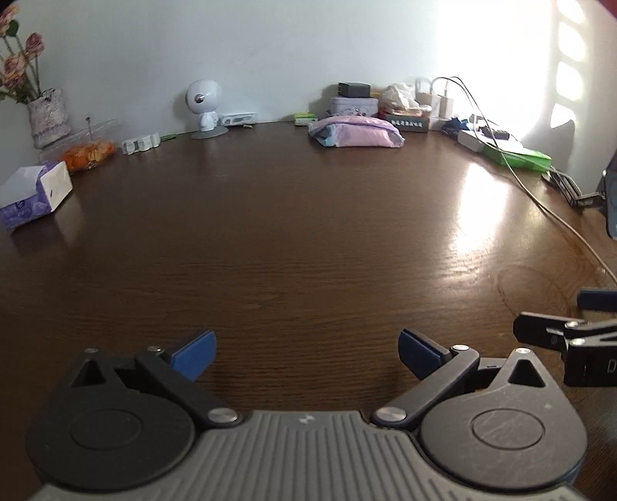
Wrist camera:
What's the difference between how far the spot at pixel column 241, row 267 is and how far the spot at pixel column 348, row 389 is from the camera?

8.0 cm

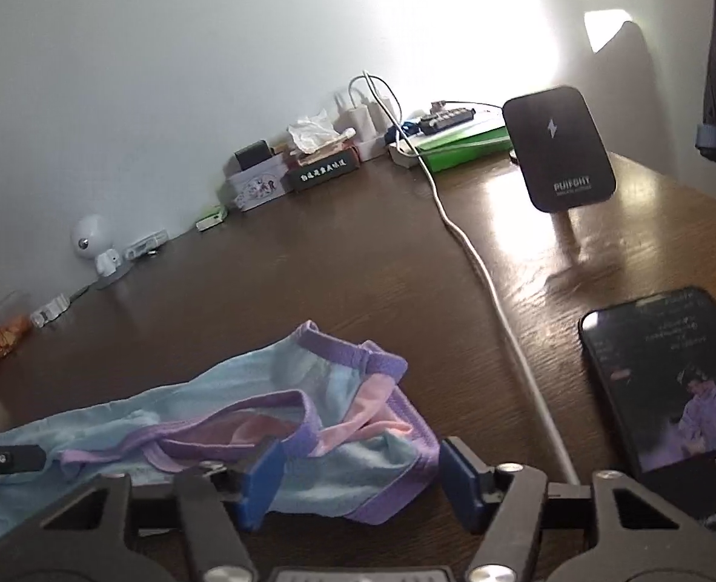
What's the difference between how far the spot at pixel column 277, row 97 is and how far the spot at pixel column 584, row 381 is from the camera?

54.1 cm

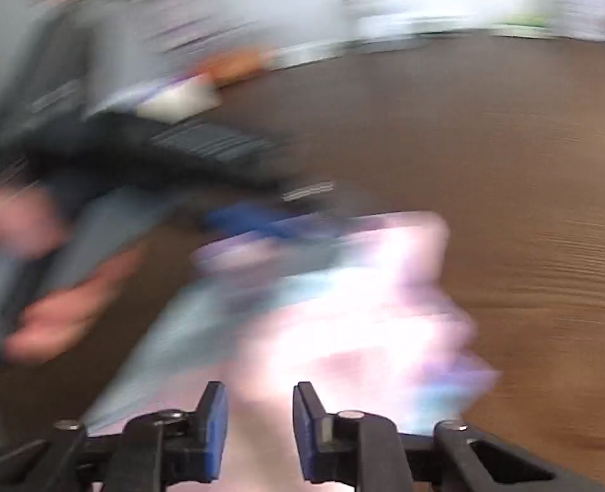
What's the difference between how far the spot at pixel column 245, row 107 is and how far the spot at pixel column 129, row 143 is from the camera?

47.3 cm

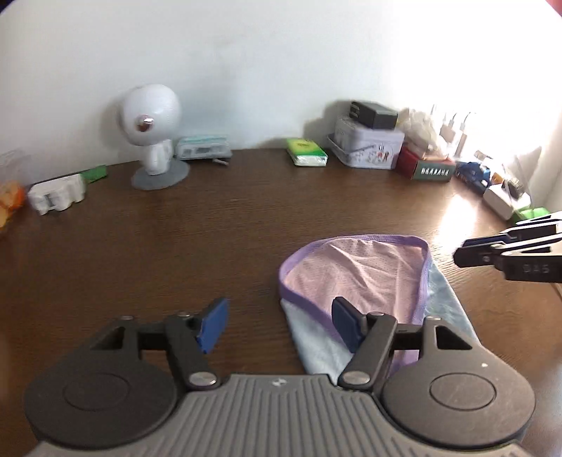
What's the difference between how far the spot at pixel column 287, row 200 is and how far the spot at pixel column 406, row 291 is from the camera?

8.7 cm

